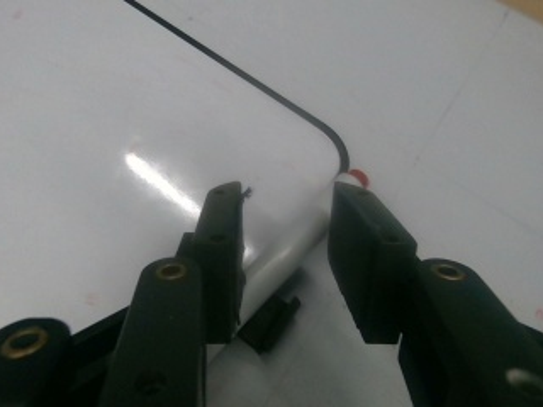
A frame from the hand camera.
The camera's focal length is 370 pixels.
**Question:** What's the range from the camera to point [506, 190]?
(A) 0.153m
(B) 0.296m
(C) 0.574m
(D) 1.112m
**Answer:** A

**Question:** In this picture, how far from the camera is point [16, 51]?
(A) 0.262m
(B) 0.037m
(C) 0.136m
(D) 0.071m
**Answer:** C

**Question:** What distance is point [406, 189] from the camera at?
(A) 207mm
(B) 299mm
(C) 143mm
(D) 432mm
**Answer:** C

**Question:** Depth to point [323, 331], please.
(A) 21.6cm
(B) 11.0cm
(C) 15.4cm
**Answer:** B

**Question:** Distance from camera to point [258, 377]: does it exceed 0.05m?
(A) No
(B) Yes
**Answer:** B

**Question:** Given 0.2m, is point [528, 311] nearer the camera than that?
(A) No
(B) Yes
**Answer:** B

